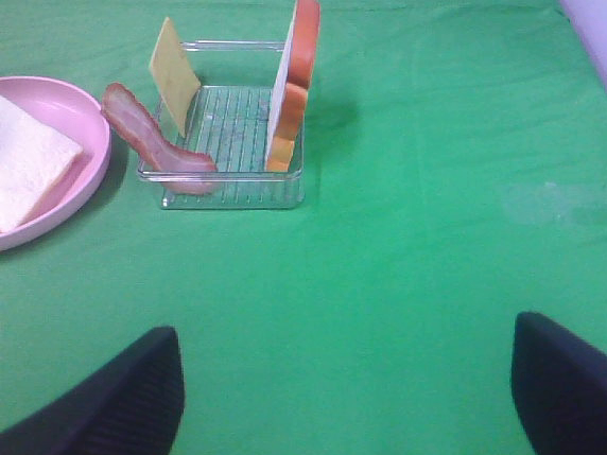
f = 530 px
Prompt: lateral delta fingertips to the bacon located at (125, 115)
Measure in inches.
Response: 6.4 to the left

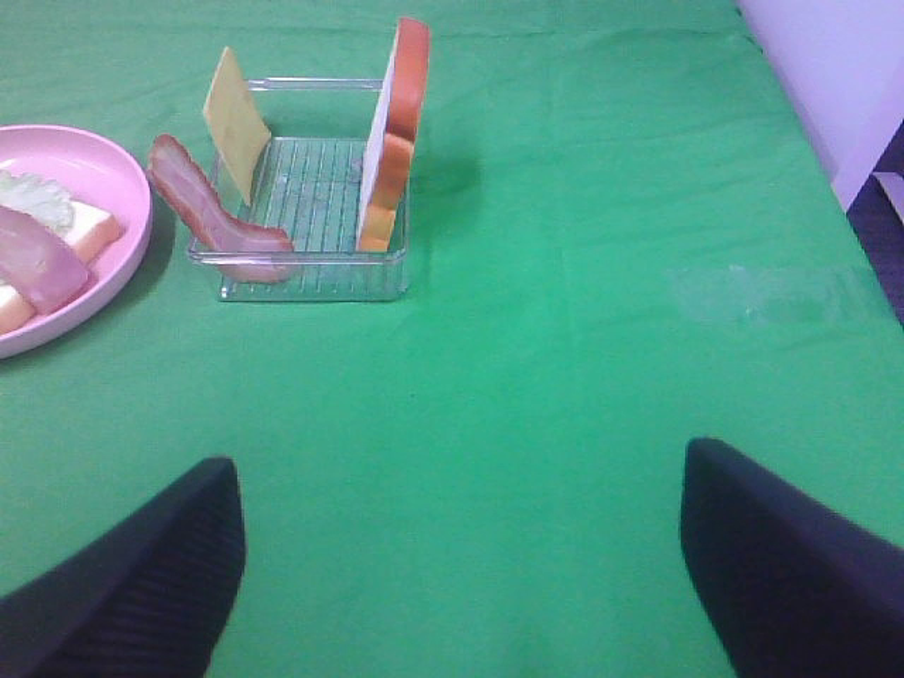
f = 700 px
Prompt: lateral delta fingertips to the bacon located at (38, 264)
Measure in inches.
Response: 9.8 to the left

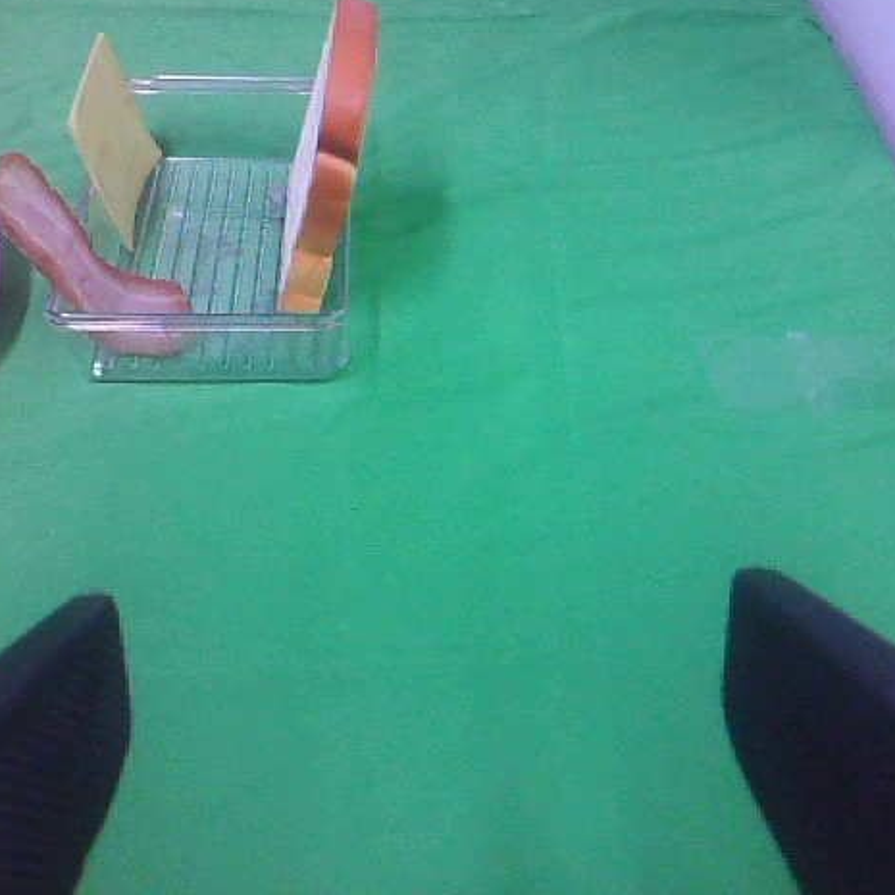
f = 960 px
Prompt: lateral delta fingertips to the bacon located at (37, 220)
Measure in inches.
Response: 6.2 to the left

